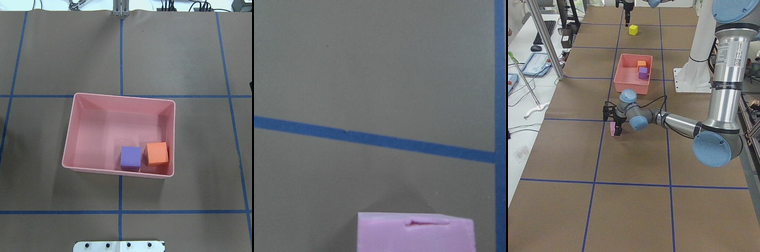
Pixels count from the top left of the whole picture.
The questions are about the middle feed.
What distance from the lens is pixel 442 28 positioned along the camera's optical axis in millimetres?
240

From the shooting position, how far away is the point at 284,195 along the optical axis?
185 millimetres

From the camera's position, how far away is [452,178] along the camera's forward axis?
19.9cm

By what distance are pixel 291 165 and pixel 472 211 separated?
0.485 ft

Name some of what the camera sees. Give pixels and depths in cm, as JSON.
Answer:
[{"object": "light pink-lilac block", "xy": [413, 233], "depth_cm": 12.8}]

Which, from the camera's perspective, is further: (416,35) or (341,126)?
(416,35)

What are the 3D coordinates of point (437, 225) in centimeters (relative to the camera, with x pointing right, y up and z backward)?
(3.1, -5.3, -13.0)

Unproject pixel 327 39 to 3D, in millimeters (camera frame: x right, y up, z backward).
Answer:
(-49, 81, -227)

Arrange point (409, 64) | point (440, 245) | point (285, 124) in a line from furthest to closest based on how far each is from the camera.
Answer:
point (409, 64), point (285, 124), point (440, 245)

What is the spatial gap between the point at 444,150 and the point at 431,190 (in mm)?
35

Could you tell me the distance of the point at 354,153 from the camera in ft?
0.652

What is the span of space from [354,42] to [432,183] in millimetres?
144

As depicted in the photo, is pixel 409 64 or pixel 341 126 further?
pixel 409 64

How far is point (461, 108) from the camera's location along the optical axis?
0.217 metres

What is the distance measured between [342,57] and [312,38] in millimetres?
34

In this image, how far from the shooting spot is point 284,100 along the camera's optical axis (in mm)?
207

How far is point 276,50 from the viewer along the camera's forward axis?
219 millimetres

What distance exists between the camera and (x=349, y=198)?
0.619 ft
